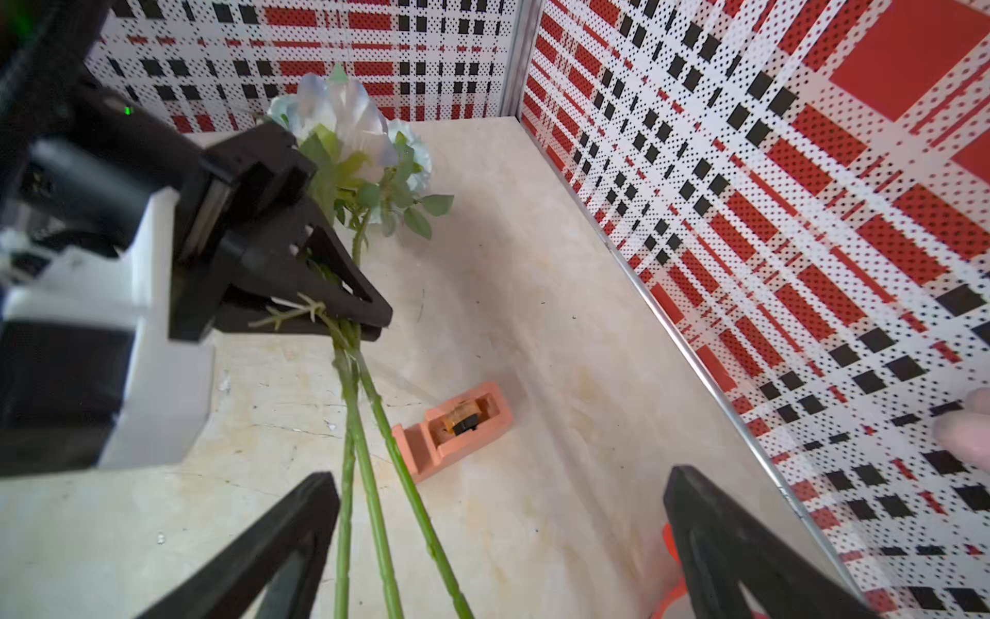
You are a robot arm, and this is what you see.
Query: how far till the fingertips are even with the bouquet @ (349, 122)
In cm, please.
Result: ~19.8 cm
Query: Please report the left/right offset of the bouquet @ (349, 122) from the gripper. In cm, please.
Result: 10.4 cm left
